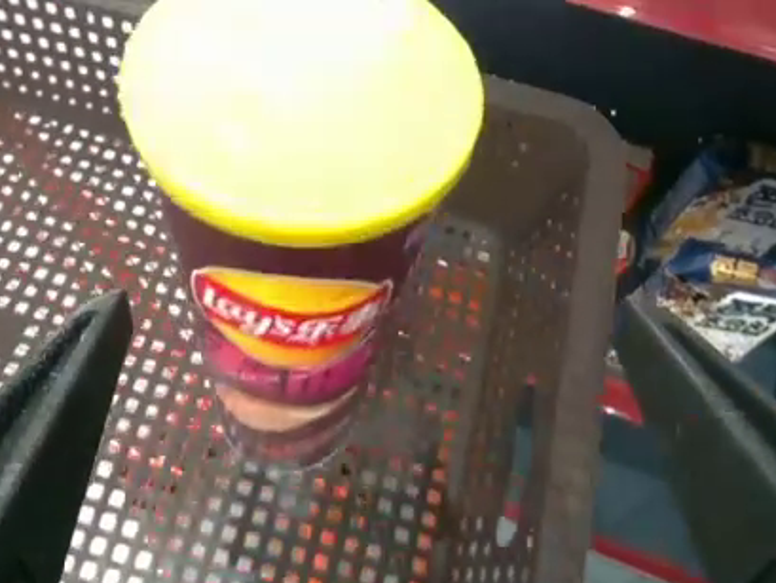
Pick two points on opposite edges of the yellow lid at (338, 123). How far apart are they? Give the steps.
Real size: about 7.2 cm
Opposite edges: (128, 123), (480, 123)
Apparent size = 480 - 128 = 352 px
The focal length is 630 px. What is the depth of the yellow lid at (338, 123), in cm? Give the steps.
Depth = focal length * real size / apparent size = 630 * 7.2 / 352 = 12.9 cm
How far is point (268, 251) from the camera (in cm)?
12.9
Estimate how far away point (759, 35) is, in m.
0.32
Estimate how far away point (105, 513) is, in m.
0.30
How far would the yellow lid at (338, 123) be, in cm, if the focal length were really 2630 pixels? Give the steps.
Depth = focal length * real size / apparent size = 2630 * 7.2 / 352 = 53.8 cm
